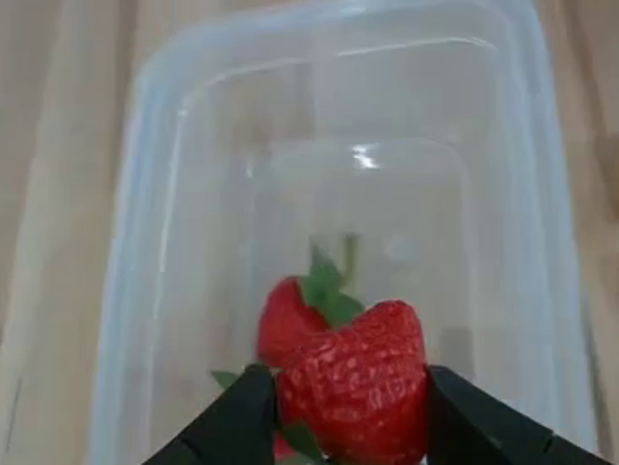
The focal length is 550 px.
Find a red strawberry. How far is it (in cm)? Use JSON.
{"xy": [351, 383], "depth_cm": 9.8}
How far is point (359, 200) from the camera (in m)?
0.197
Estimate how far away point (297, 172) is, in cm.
20.6
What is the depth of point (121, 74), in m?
0.249
